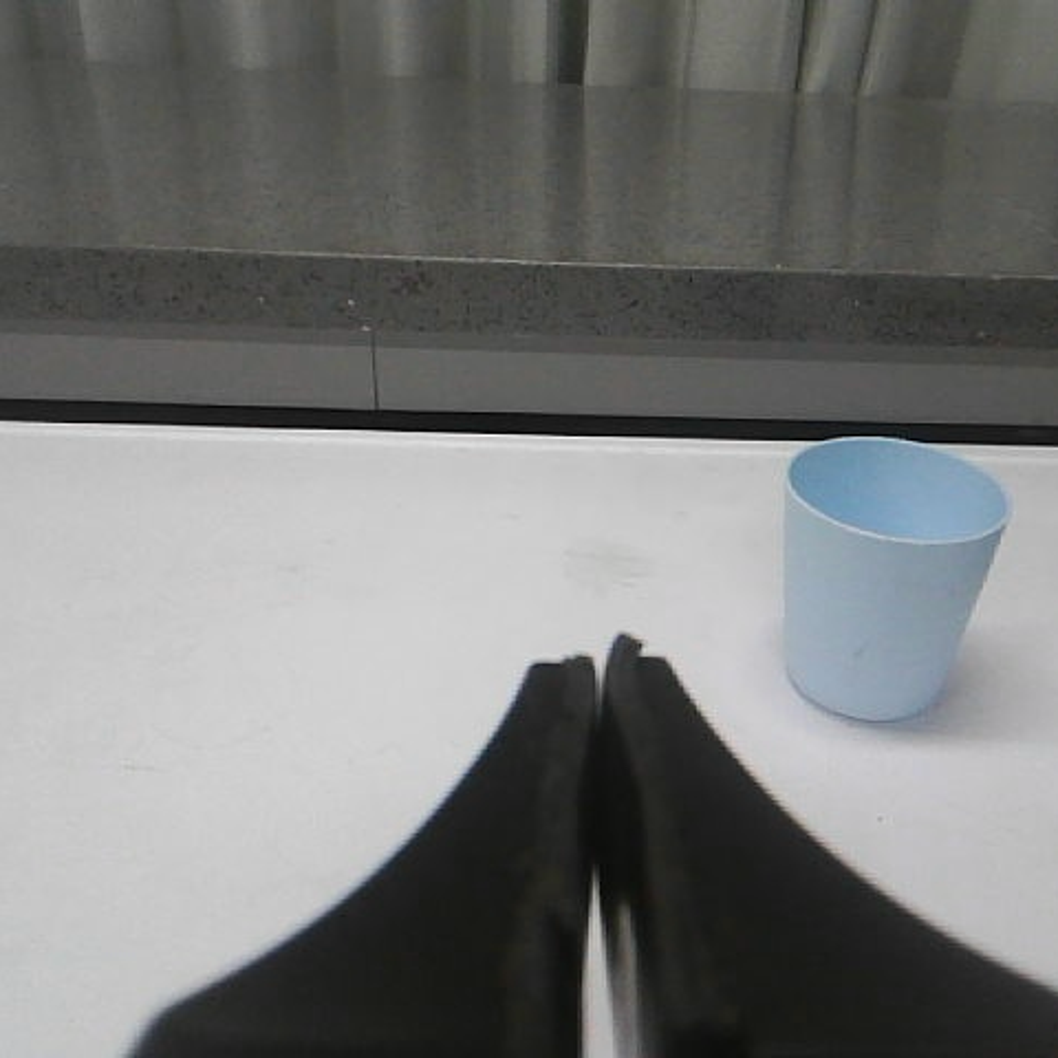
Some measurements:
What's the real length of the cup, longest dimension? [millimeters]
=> The physical length of the cup comes to roughly 103 mm.
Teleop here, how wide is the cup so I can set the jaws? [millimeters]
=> The width of the cup is 65 mm.
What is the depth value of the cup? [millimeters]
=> From where the picture was taken, the cup is about 348 mm away.
